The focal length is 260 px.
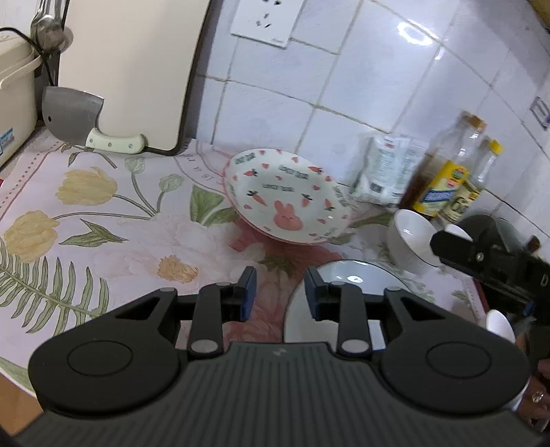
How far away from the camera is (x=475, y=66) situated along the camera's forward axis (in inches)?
11.95

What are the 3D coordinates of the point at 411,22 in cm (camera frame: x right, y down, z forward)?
(20.7, -29.4, 27.7)

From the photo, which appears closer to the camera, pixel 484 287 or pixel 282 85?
pixel 282 85

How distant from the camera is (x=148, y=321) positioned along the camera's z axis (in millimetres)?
66

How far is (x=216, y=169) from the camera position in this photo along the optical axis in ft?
1.315

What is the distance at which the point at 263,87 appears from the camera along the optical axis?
0.377 meters

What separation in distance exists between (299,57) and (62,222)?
0.408 m

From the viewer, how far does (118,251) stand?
25.5cm

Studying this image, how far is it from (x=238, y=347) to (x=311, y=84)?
398mm

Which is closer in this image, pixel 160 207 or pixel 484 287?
pixel 160 207

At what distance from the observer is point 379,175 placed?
43.1 cm

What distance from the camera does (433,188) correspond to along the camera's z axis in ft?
1.418

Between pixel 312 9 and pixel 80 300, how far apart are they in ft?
1.542

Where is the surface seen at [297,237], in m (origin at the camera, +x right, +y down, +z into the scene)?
(0.026, 0.034, 0.347)

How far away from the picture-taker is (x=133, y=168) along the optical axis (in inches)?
13.50

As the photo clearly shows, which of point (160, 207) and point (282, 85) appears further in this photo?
point (282, 85)

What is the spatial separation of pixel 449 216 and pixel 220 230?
486 mm
